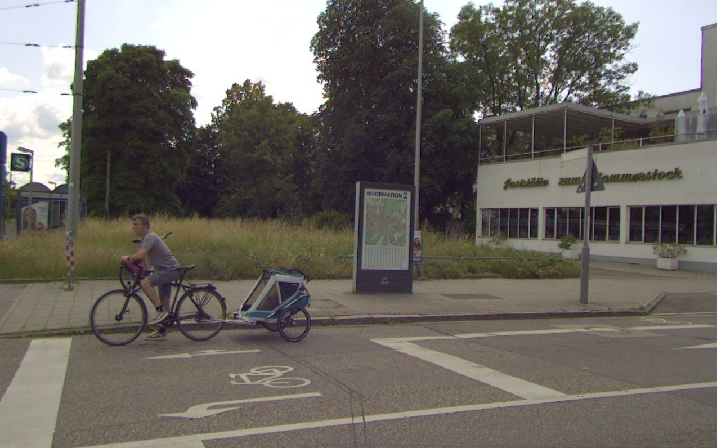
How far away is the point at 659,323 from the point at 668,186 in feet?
51.7

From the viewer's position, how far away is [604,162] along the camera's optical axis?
85.6ft

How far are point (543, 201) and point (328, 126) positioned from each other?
15.8m

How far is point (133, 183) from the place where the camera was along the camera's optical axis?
54838 millimetres

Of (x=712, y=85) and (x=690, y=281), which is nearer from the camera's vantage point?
(x=690, y=281)

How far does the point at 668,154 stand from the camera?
2377cm

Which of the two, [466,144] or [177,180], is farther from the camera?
[177,180]

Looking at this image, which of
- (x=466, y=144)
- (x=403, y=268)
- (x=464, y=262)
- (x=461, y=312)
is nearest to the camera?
(x=461, y=312)

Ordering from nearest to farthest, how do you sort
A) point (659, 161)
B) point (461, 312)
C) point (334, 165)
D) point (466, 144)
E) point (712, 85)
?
point (461, 312) → point (659, 161) → point (466, 144) → point (334, 165) → point (712, 85)

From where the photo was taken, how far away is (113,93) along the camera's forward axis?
5162 centimetres

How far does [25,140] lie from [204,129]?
4930 centimetres

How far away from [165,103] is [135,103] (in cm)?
632

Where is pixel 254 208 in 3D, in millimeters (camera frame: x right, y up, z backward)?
(-11572, 1658, -60330)

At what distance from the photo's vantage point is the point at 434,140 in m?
32.9

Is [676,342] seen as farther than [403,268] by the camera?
No

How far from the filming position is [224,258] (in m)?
13.8

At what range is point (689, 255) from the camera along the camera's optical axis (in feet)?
74.5

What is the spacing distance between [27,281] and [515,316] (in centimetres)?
933

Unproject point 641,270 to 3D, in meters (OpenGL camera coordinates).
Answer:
(9.60, -1.54, -20.05)

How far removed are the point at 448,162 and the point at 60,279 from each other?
2570 cm

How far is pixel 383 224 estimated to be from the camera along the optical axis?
40.8 feet

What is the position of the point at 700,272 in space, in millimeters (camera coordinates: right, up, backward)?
(11936, -1612, -20800)

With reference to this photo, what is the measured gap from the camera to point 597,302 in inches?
479
